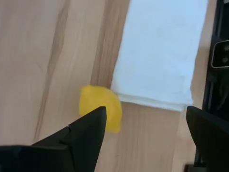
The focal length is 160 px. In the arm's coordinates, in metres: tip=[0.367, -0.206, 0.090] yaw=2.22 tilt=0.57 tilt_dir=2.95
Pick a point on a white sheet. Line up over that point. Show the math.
White sheet: at (159, 52)
Spot straight below the gripper: (117, 106)
Offset right in the image ≈ 0.068 m
Offset up in the image ≈ 0.069 m
Image right, in the arm's axes = (cos(yaw), sin(yaw)) = (cos(2.22), sin(2.22)) = (-0.605, 0.797)
Image up, in the arm's axes = (-sin(yaw), cos(yaw)) = (-0.797, -0.605)
Move = offset right · image right + offset up · image up = 0.068 · (-0.605, 0.797) + 0.069 · (-0.797, -0.605) = (-0.096, 0.012) m
New position = tip + move = (0.367, -0.206) + (-0.096, 0.012) = (0.271, -0.194) m
Distance to move = √((-0.096)² + 0.012²) = 0.097 m
Already lined up (within 0.02 m)? 0.097 ≥ 0.02, so no
